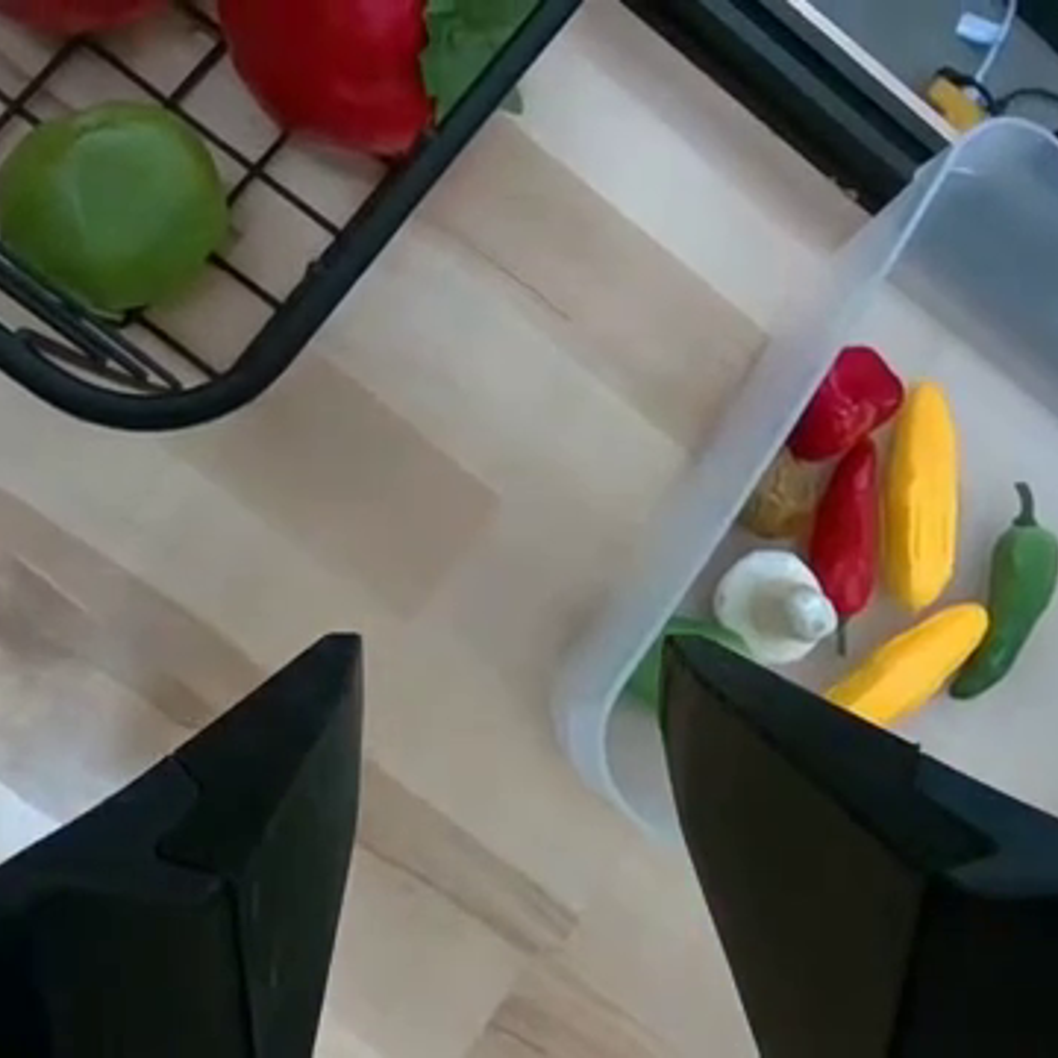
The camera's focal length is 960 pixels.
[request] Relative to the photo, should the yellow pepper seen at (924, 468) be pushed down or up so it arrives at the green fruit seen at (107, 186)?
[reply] Up.
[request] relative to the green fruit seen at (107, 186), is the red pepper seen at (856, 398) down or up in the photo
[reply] Down.
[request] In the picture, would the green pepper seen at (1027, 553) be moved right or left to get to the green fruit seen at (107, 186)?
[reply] Left.
